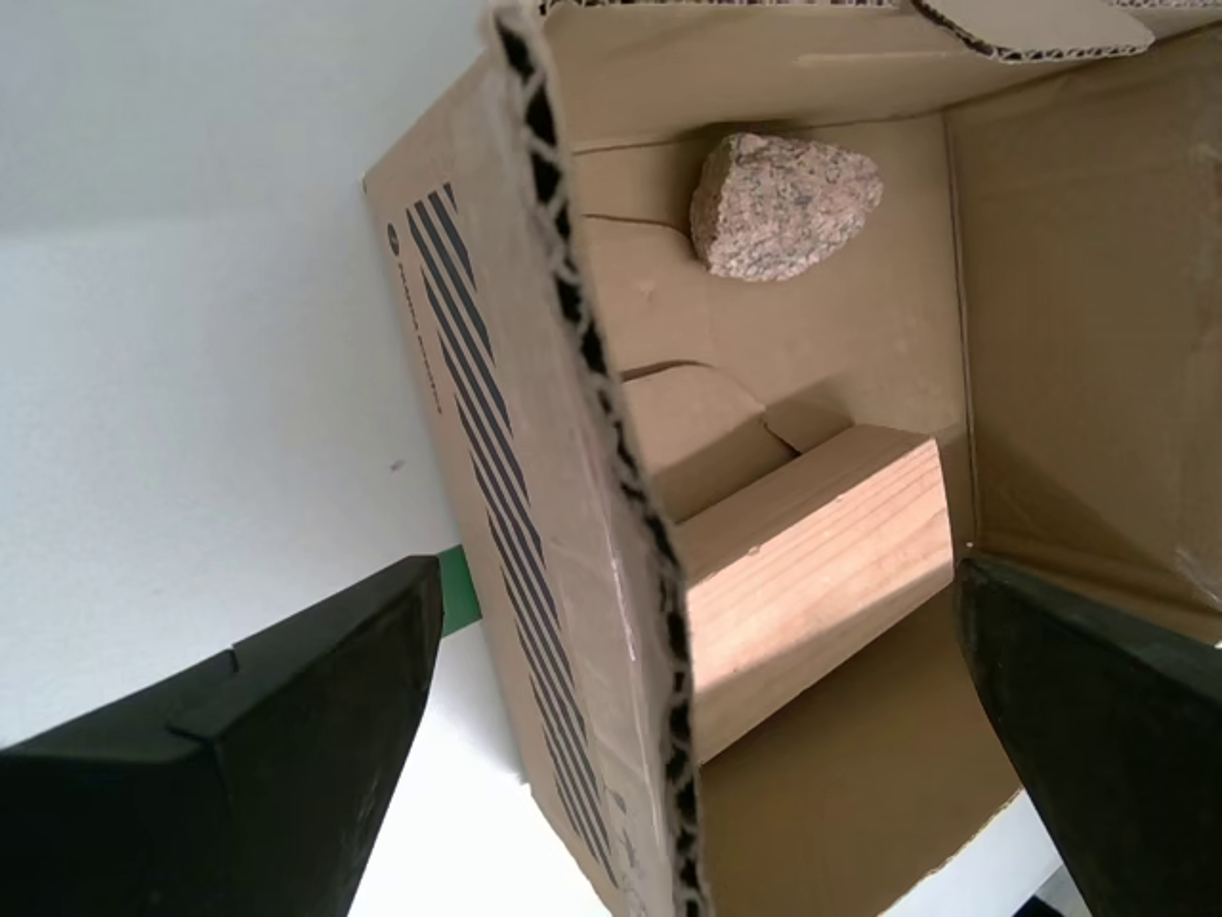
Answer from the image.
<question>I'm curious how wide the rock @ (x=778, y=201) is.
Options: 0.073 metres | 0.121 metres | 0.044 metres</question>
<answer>0.044 metres</answer>
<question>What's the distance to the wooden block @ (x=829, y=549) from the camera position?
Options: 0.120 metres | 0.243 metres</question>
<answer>0.243 metres</answer>
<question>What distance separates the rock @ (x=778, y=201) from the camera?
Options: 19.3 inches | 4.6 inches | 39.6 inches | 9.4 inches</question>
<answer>9.4 inches</answer>
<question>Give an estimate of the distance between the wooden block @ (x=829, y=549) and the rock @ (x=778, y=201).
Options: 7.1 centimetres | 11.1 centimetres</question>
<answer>11.1 centimetres</answer>
